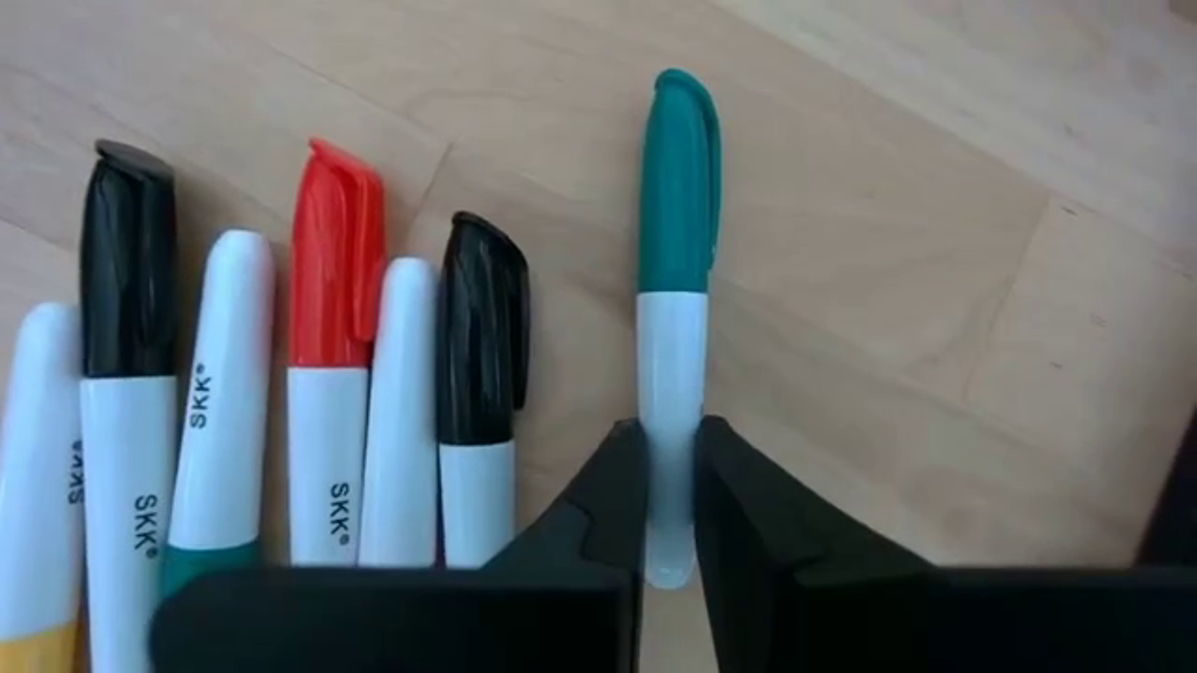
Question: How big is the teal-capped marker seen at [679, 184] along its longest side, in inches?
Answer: About 3 inches.

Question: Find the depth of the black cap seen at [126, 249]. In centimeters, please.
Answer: About 9 centimeters.

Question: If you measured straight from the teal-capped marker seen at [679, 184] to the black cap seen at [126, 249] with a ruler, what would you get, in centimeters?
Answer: About 9 centimeters.

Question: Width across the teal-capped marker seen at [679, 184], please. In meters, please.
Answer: About 0.01 meters.

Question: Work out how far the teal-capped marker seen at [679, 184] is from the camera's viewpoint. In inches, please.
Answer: About 4 inches.

